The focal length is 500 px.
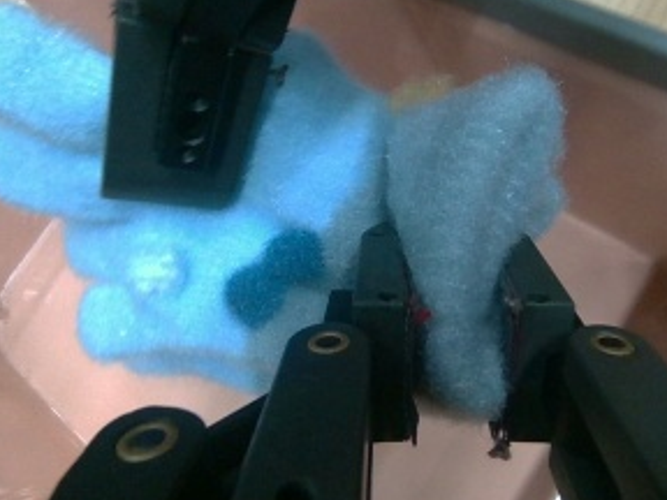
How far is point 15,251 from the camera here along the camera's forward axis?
0.24 m

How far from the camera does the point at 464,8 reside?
119mm

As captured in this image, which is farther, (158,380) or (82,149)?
(158,380)

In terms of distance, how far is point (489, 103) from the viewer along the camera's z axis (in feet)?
0.28

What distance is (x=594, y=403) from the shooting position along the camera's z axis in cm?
6.0

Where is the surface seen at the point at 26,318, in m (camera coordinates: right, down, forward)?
(-0.133, 0.030, 0.237)

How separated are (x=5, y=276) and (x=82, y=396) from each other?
70 mm

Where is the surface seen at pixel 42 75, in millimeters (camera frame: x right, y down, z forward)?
(-44, -27, 82)

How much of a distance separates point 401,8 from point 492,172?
0.247 ft

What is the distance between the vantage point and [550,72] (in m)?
0.12

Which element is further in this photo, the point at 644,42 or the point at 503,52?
the point at 503,52

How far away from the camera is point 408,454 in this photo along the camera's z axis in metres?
0.17

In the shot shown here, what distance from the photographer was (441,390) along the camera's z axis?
0.08 metres

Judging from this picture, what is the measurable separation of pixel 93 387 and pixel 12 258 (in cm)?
7.3

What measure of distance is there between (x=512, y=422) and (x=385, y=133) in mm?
61

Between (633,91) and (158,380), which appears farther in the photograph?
(158,380)

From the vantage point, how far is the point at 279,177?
10.2 centimetres

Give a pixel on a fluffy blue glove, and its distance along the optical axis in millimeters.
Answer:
(286,237), 102 millimeters
